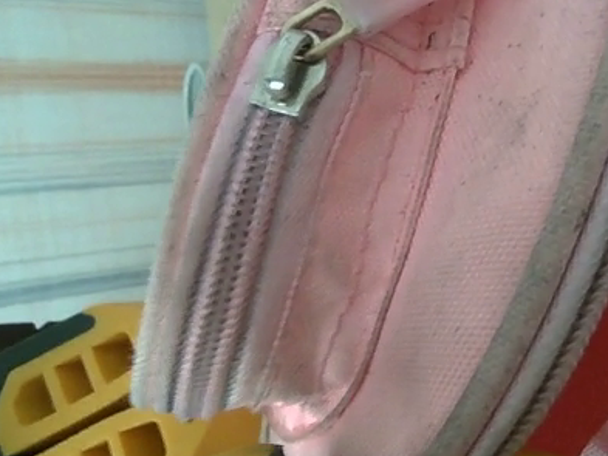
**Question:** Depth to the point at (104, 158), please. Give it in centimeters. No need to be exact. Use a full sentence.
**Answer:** The distance from the camera to the point at (104, 158) is 71 centimeters.

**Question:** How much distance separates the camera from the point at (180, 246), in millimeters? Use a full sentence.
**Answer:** In this image, the depth of the point at (180, 246) is roughly 77 millimeters.

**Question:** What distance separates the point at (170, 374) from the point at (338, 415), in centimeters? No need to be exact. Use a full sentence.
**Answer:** From the point at (170, 374) to the point at (338, 415) it is 3 centimeters.

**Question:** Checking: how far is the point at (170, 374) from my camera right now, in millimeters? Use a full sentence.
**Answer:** From where the picture was taken, the point at (170, 374) is about 81 millimeters away.

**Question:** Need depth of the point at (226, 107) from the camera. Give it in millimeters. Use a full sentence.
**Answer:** The range from the camera to the point at (226, 107) is 75 millimeters.

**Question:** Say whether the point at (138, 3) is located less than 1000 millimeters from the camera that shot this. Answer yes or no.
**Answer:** Yes.

